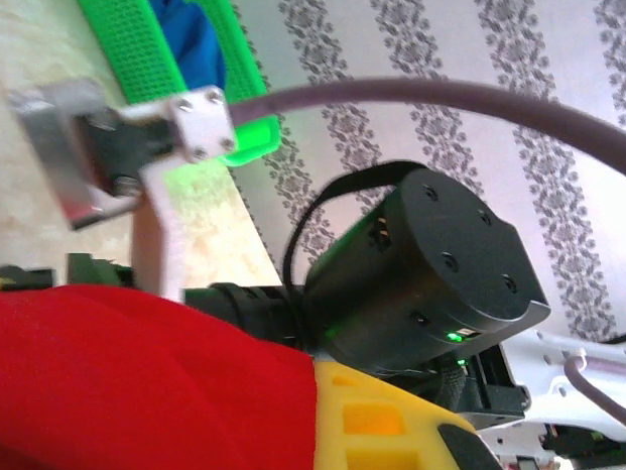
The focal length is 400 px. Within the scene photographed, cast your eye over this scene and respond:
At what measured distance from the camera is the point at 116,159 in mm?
106

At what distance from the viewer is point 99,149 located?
0.339ft

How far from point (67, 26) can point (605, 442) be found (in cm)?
65.5

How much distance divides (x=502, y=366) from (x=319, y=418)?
0.612 feet

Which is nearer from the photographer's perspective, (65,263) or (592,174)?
(65,263)

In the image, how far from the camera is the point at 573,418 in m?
0.25

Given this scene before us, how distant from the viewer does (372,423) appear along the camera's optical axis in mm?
73

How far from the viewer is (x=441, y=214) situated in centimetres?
13.0

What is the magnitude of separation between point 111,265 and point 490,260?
0.14 m

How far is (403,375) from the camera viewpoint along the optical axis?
175 mm

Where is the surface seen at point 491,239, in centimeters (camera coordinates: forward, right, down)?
(14.1, 6.3, 0.2)

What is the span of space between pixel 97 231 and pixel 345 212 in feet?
1.42

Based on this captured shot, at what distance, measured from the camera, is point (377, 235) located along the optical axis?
4.96 inches

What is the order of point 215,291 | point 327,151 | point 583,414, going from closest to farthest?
point 215,291
point 583,414
point 327,151

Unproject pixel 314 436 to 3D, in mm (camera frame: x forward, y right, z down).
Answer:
(61, 0, 31)

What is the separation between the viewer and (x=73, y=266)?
14.5 cm

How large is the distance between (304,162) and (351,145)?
88 mm

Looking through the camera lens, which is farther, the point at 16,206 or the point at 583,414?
the point at 16,206

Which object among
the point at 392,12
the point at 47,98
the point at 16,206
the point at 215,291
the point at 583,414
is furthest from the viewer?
the point at 392,12

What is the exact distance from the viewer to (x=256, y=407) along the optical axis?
7.0 cm

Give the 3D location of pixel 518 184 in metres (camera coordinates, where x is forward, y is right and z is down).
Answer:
(0.637, 0.330, -0.082)

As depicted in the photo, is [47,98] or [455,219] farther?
[455,219]
